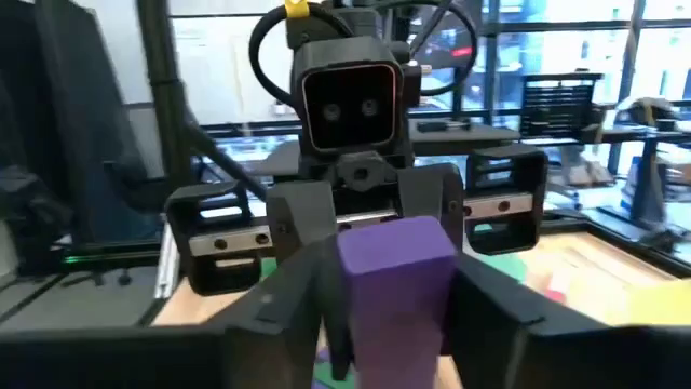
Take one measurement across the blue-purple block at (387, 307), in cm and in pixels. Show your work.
Actual size ~ 2.3 cm
Edge pixels: (349, 313), (446, 299)
Apparent size = sqrt((446 - 349)**2 + (313 - 299)**2) = 98 px
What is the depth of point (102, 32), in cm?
227.6
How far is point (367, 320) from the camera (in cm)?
7.8
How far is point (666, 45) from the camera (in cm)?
355.9
